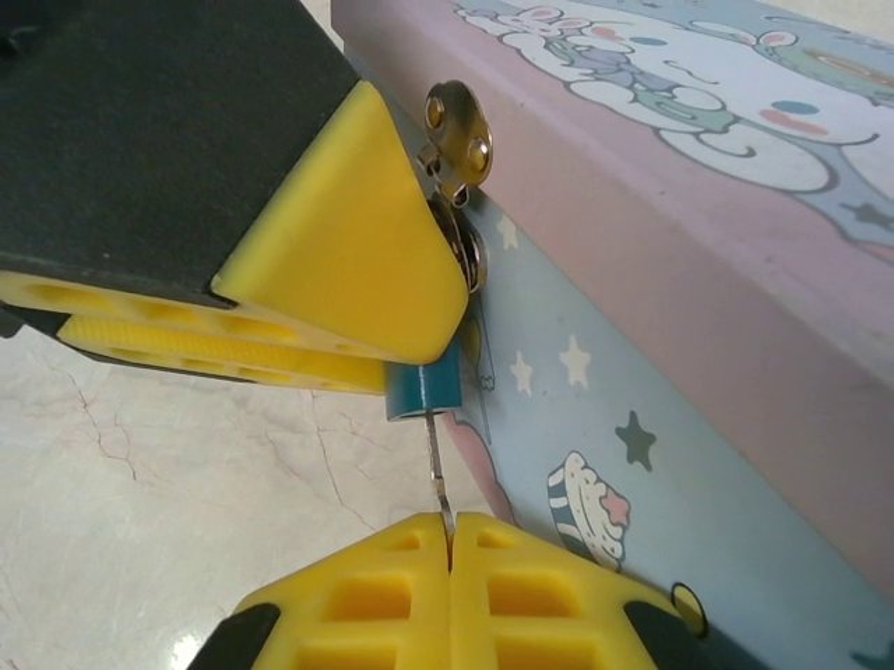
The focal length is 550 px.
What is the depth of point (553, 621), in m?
0.06
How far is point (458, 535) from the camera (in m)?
0.08
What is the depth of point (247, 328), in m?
0.08
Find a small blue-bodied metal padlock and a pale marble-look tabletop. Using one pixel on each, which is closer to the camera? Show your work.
Small blue-bodied metal padlock: pixel (423, 390), depth ≈ 9.2 cm
Pale marble-look tabletop: pixel (168, 475), depth ≈ 20.7 cm
Depths: 9.2 < 20.7
Closer: small blue-bodied metal padlock
